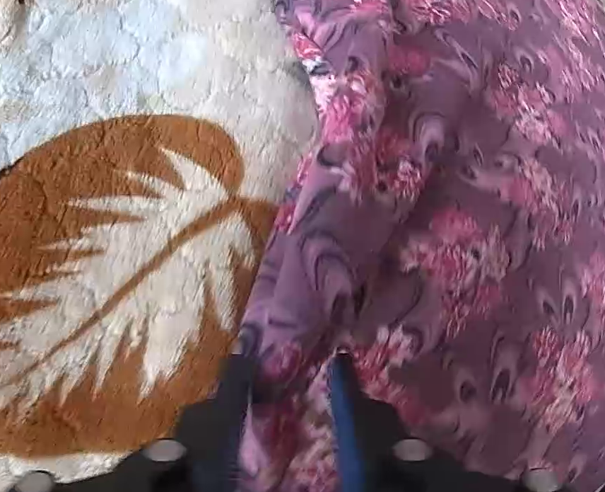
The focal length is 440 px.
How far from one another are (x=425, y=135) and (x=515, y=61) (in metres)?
0.142

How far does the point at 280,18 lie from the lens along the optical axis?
6.86 inches

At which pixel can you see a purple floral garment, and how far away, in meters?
(486, 187), 0.200 meters

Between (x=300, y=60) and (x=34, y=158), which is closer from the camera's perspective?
(x=34, y=158)

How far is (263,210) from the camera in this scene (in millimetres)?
149

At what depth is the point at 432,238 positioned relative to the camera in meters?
0.175

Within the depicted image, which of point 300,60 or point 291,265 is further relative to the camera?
point 300,60

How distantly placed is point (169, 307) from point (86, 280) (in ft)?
0.089

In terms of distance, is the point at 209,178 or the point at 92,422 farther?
the point at 209,178

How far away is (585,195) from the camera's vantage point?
9.82 inches

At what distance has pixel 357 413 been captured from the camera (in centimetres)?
9.5

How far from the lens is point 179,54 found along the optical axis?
0.153 metres

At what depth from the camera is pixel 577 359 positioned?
0.207 metres

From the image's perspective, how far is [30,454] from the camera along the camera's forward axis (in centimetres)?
10.2

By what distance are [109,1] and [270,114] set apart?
0.084 meters

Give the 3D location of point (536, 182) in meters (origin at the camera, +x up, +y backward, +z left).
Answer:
(0.036, -0.221, -0.133)

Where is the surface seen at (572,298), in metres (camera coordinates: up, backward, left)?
(-0.029, -0.215, -0.156)

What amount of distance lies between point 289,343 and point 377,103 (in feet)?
0.311
